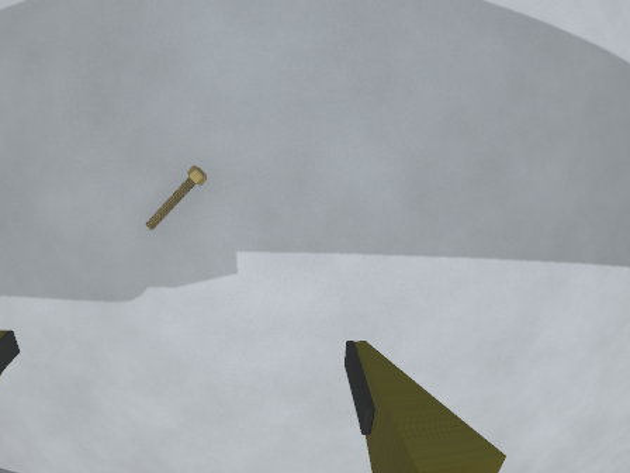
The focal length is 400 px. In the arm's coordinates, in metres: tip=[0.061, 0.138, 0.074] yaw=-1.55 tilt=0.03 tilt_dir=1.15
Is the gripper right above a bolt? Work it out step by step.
Bolt: at (177, 196)
Going straight down, the gripper lands at: (201, 274)
Offset right in the picture ≈ -0.005 m
Offset up in the picture ≈ 0.032 m
Picture right, in the arm's axes = (cos(yaw), sin(yaw)) = (cos(-1.55), sin(-1.55)) = (0.021, -1.000)
Picture up, in the arm's axes = (-sin(yaw), cos(yaw)) = (1.000, 0.021)
Move = offset right × picture right + offset up × picture up = -0.005 × (0.021, -1.000) + 0.032 × (1.000, 0.021) = (0.032, 0.006) m
Target = tip + move = (0.061, 0.138) + (0.032, 0.006) = (0.093, 0.144) m
Length of the move = √(0.032² + 0.006²) = 0.033 m
Lined up (within 0.02 m)? 0.033 ≥ 0.02, so no
